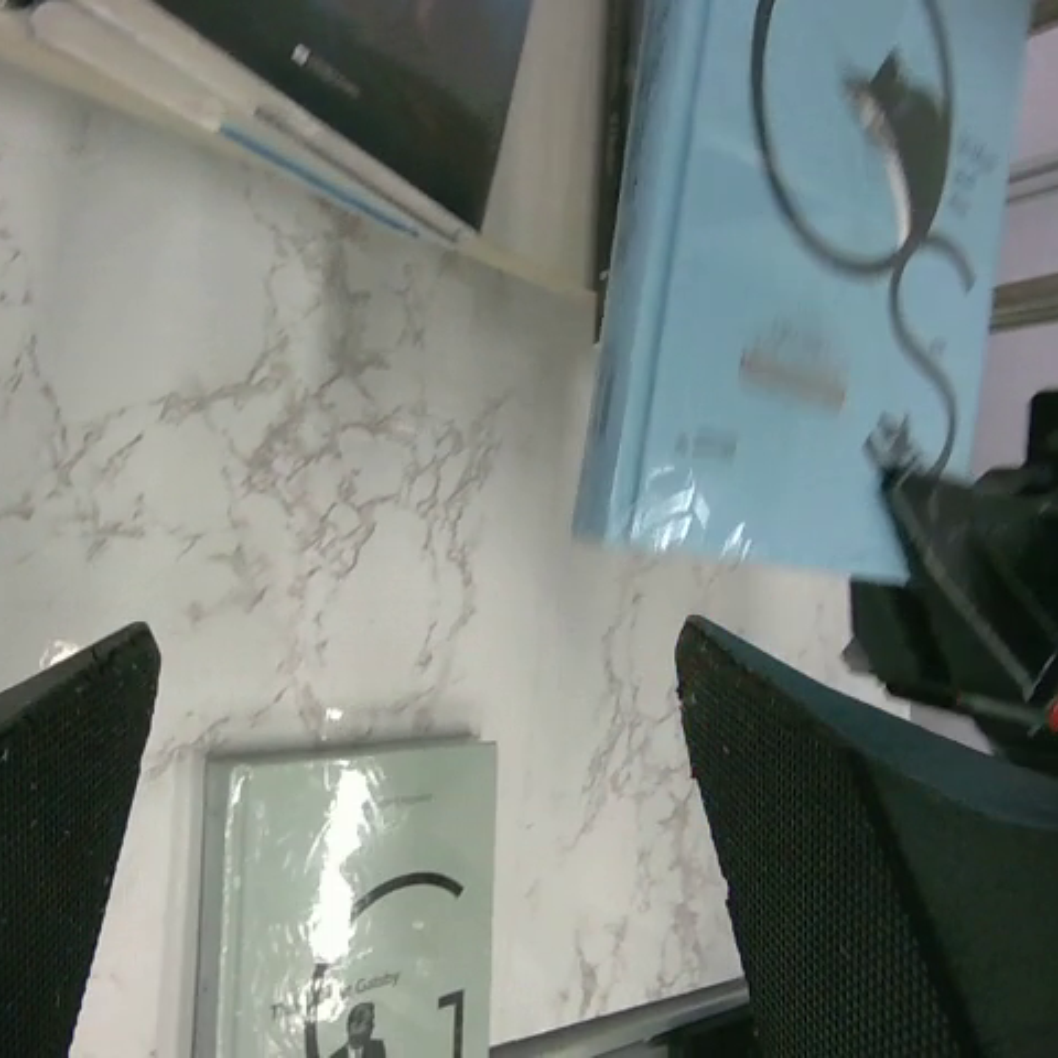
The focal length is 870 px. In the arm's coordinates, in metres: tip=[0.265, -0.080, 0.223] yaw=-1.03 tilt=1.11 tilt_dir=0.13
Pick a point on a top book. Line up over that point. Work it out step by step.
Top book: at (413, 78)
Spot straight below the gripper: (49, 621)
Error right in the picture ≈ 0.077 m
Error up in the picture ≈ 0.180 m
Picture right, in the arm's axes = (cos(yaw), sin(yaw)) = (cos(-1.03), sin(-1.03)) = (0.515, -0.857)
Picture up, in the arm's axes = (-sin(yaw), cos(yaw)) = (0.857, 0.515)
Move = error right × picture right + error up × picture up = 0.077 × (0.515, -0.857) + 0.180 × (0.857, 0.515) = (0.194, 0.027) m
Goal = tip + move = (0.265, -0.080) + (0.194, 0.027) = (0.459, -0.053) m
Distance to move = √(0.194² + 0.027²) = 0.196 m
Lined up before the move (within 0.02 m)? 0.196 ≥ 0.02, so no
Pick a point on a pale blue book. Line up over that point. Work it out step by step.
Pale blue book: at (803, 265)
Spot straight below the gripper: (49, 621)
Error right in the picture ≈ 0.117 m
Error up in the picture ≈ 0.092 m
Picture right, in the arm's axes = (cos(yaw), sin(yaw)) = (cos(-1.03), sin(-1.03)) = (0.515, -0.857)
Picture up, in the arm's axes = (-sin(yaw), cos(yaw)) = (0.857, 0.515)
Move = error right × picture right + error up × picture up = 0.117 × (0.515, -0.857) + 0.092 × (0.857, 0.515) = (0.139, -0.053) m
Goal = tip + move = (0.265, -0.080) + (0.139, -0.053) = (0.404, -0.133) m
Distance to move = √(0.139² + (-0.053)²) = 0.149 m
Lined up before the move (within 0.02 m)? 0.149 ≥ 0.02, so no
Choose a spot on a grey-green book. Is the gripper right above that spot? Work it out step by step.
Grey-green book: at (349, 860)
Spot straight below the gripper: (49, 621)
Error right in the picture ≈ 0.122 m
Error up in the picture ≈ -0.105 m
Picture right, in the arm's axes = (cos(yaw), sin(yaw)) = (cos(-1.03), sin(-1.03)) = (0.515, -0.857)
Picture up, in the arm's axes = (-sin(yaw), cos(yaw)) = (0.857, 0.515)
Move = error right × picture right + error up × picture up = 0.122 × (0.515, -0.857) + (-0.105) × (0.857, 0.515) = (-0.027, -0.159) m
Goal = tip + move = (0.265, -0.080) + (-0.027, -0.159) = (0.238, -0.239) m
Distance to move = √((-0.027)² + (-0.159)²) = 0.161 m
Lined up (within 0.02 m)? 0.161 ≥ 0.02, so no
